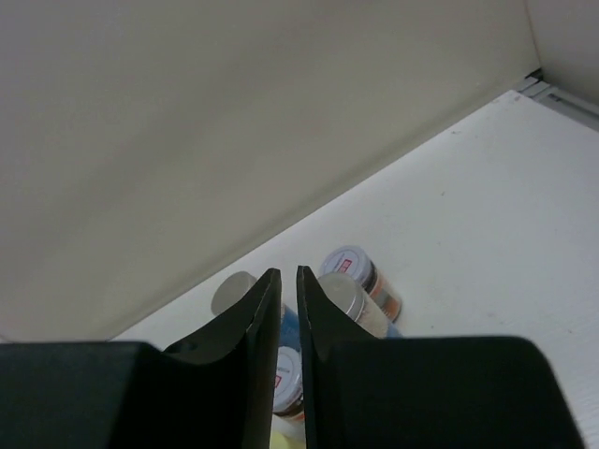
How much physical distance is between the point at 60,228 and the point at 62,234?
0.046ft

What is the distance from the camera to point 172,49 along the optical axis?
51.7 cm

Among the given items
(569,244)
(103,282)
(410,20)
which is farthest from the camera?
(103,282)

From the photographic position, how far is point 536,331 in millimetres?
341

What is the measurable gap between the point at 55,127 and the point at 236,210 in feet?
1.031

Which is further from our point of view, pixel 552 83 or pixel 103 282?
pixel 103 282

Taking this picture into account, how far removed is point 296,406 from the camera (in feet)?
1.132

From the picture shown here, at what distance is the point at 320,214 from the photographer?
2.186 ft

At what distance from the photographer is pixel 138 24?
494 mm

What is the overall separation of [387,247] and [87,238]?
0.559 meters

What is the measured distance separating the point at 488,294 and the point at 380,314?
14.6 centimetres

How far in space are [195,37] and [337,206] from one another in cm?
34.2

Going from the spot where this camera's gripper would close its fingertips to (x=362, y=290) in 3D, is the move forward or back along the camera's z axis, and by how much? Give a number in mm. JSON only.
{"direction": "forward", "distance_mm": 161}

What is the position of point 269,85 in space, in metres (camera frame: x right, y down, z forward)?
(-0.049, -0.218, 0.564)

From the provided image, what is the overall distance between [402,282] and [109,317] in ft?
2.263

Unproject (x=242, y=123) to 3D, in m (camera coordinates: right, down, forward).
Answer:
(-0.095, -0.168, 0.596)

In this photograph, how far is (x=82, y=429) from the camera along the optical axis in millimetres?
30

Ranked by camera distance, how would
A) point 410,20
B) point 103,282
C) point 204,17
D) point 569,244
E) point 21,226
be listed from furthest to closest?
1. point 103,282
2. point 21,226
3. point 410,20
4. point 204,17
5. point 569,244

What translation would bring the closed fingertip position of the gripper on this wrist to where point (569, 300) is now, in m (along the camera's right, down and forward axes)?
(0.257, 0.049, 0.193)

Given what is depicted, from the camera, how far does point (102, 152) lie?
59.7cm

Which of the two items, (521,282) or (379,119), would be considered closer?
(521,282)

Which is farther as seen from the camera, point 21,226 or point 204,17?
point 21,226

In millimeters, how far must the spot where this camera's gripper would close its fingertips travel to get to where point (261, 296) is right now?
41

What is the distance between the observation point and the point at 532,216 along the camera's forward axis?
421 mm

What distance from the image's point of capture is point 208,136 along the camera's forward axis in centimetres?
60.2

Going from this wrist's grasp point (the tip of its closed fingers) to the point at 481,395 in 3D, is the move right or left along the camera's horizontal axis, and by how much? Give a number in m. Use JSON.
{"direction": "right", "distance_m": 0.020}

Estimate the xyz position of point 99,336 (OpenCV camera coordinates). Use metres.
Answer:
(-0.481, 0.259, 0.870)
